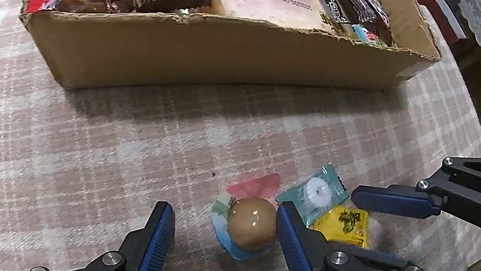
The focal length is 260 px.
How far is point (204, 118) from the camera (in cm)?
14.6
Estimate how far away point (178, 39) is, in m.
0.097
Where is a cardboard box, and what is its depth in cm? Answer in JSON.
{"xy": [131, 49], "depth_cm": 9.9}
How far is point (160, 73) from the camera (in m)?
0.127
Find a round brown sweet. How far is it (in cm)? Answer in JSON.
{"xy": [252, 215], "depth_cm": 12.2}
